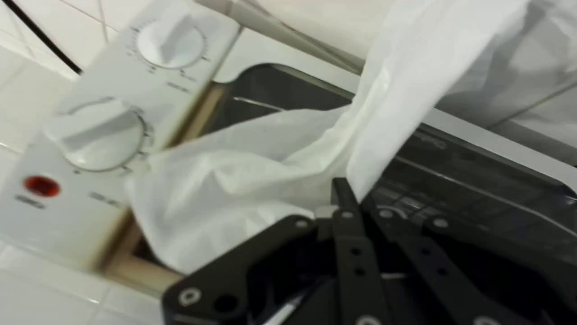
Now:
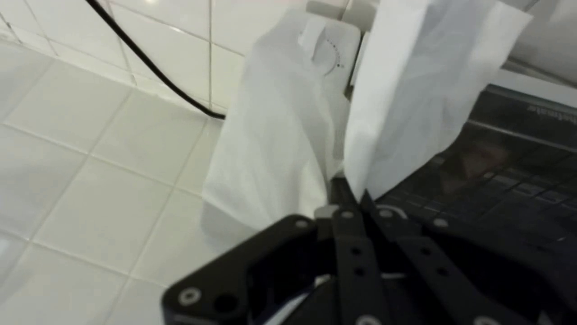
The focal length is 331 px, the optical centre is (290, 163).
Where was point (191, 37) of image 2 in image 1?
[83, 15]
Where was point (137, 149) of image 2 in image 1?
[23, 127]
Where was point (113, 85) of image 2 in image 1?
[7, 54]
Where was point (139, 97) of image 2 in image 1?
[35, 72]
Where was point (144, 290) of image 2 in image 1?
[4, 282]
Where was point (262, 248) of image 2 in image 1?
on the gripper
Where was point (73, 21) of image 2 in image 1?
out of view
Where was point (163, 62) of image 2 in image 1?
[58, 37]
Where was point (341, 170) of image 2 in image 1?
moved
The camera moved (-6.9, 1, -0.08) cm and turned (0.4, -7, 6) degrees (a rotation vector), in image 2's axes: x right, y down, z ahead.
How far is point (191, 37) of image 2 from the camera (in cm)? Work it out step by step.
In image 1: (83, 15)
Lens distortion: small
Without the rotation = (83, 15) rotated by (-0.4, 7, -6) degrees = (123, 46)
Parallax in x = 123 - 191 = -68 px
Pixels from centre = 123 - 290 = -167 px
Depth = (focal length * move right - pixels from centre * move ahead) / parallax = (331 * (-6.9) - (-167) * (-0.08)) / (-68) = (-2283.9 - 13.36) / (-68) = -2297.26 / (-68) = 33.8 cm
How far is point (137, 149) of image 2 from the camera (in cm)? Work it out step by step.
In image 1: (23, 127)
Lens distortion: small
Without the rotation = (23, 127) rotated by (-0.4, 7, -6) degrees = (82, 156)
Parallax in x = 82 - 137 = -55 px
Pixels from centre = 82 - 290 = -208 px
Depth = (focal length * move right - pixels from centre * move ahead) / parallax = (331 * (-6.9) - (-208) * (-0.08)) / (-55) = (-2283.9 - 16.64) / (-55) = -2300.54 / (-55) = 41.8 cm
